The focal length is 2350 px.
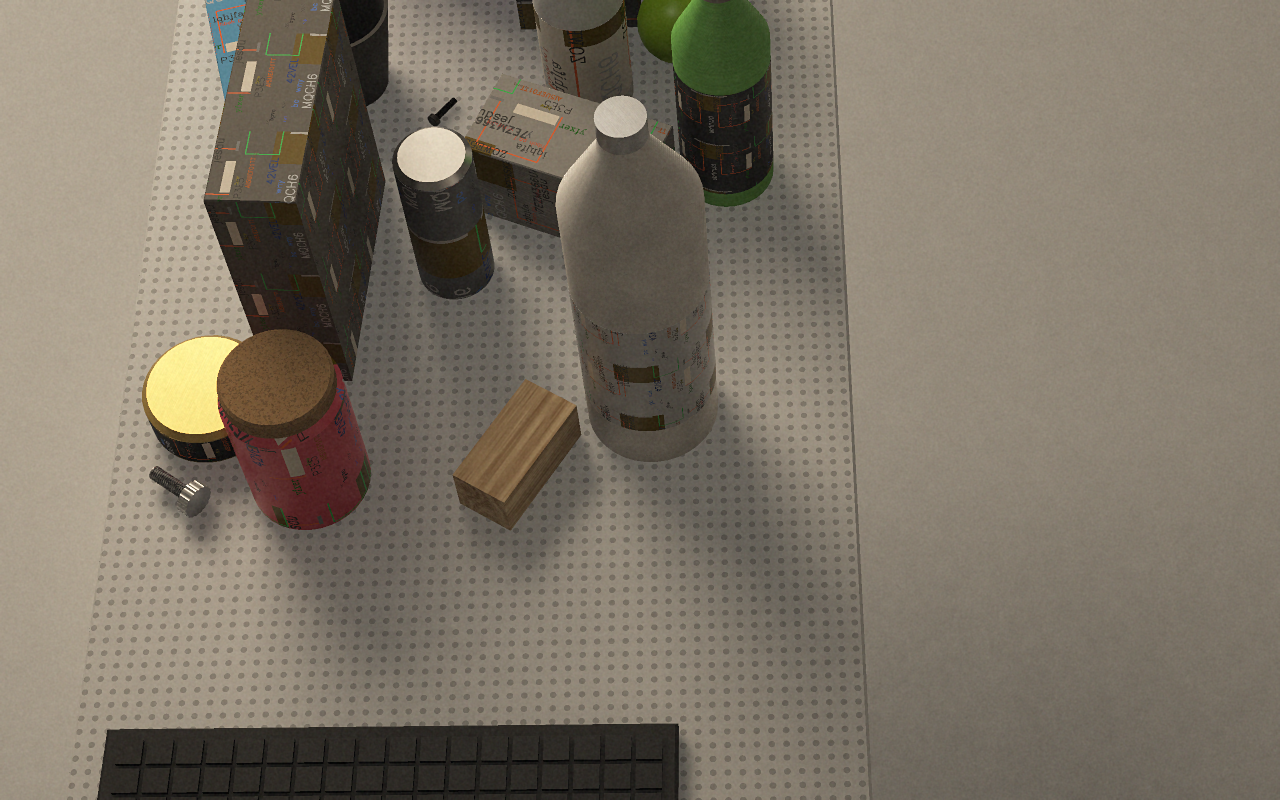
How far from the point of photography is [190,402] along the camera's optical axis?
1.568m

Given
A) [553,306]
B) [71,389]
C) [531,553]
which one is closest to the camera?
[531,553]

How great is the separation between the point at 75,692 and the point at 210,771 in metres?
0.938

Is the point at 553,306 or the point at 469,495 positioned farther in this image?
the point at 553,306

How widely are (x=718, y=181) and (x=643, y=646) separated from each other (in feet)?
1.144

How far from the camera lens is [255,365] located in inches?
57.64

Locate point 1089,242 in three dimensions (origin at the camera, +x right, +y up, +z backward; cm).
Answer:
(48.6, 17.0, -254.0)

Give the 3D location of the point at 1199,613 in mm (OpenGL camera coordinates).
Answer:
(548, -209, -2301)

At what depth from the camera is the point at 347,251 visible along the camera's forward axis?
5.188 feet

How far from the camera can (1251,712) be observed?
7.359 feet

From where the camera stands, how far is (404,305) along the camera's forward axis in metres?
1.641

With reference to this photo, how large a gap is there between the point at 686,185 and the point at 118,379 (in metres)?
1.304

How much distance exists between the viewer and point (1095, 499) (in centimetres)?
237.5

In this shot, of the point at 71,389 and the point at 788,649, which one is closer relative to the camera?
the point at 788,649

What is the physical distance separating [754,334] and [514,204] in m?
0.195

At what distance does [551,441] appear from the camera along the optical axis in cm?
153.3

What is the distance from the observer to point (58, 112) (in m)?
2.728
